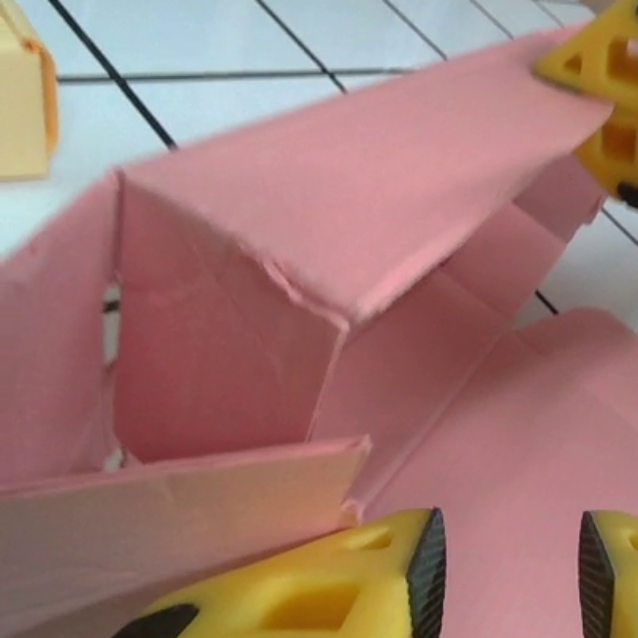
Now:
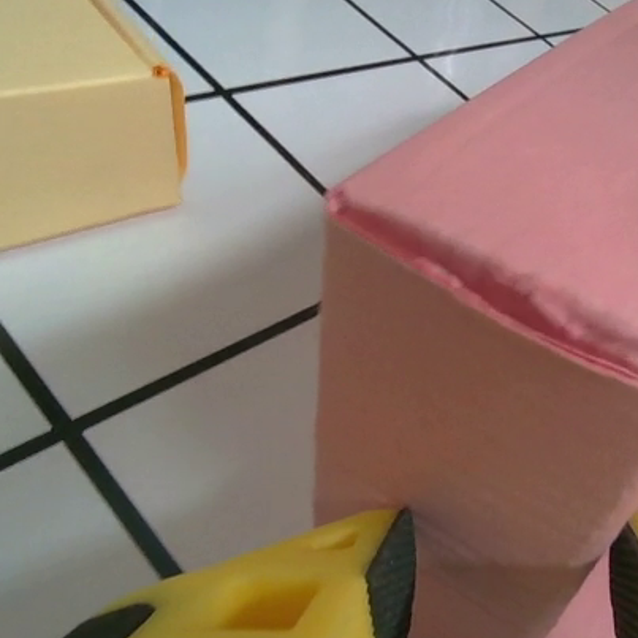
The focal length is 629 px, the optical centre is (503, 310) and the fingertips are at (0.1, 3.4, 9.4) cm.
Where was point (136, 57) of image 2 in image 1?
[7, 29]
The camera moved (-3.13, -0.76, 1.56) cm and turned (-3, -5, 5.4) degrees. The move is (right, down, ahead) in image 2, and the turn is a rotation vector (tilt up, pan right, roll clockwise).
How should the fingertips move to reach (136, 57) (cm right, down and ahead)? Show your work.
Match in image 1: (7, 29)
Lens distortion: small
Without the rotation = (7, 29) rotated by (3, 5, -5.4) degrees = (57, 52)
Parallax in x = 57 - 136 = -79 px
Pixels from centre = 57 - 503 = -446 px
Depth = (focal length * move right - pixels from centre * move ahead) / parallax = (629 * (-3.13) - (-446) * 1.56) / (-79) = (-1968.77 - (-695.76)) / (-79) = -1273.01 / (-79) = 16.1 cm
Right of the camera ≈ -9.5 cm
Down from the camera ≈ -6.6 cm
From the fingertips = (right, down, depth) - fingertips = (-9.5, -6.6, 16.1) - (0.1, 3.4, 9.4) = (-9.6, -10.0, 6.7) cm
Between the fingers? no
